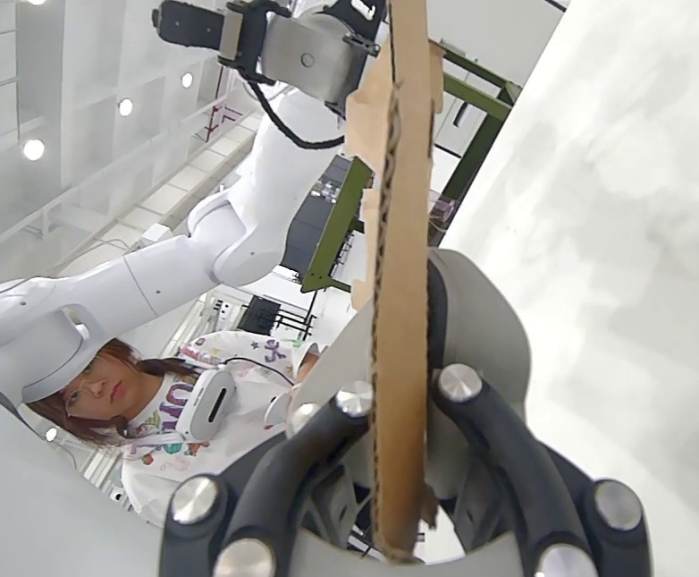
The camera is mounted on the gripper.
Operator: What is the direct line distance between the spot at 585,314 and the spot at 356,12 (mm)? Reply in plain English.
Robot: Roughly 287 millimetres.
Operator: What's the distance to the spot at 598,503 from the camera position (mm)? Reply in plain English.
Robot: I'd estimate 63 millimetres.
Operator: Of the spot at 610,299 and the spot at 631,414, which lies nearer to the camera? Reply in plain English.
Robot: The spot at 631,414, it seems.
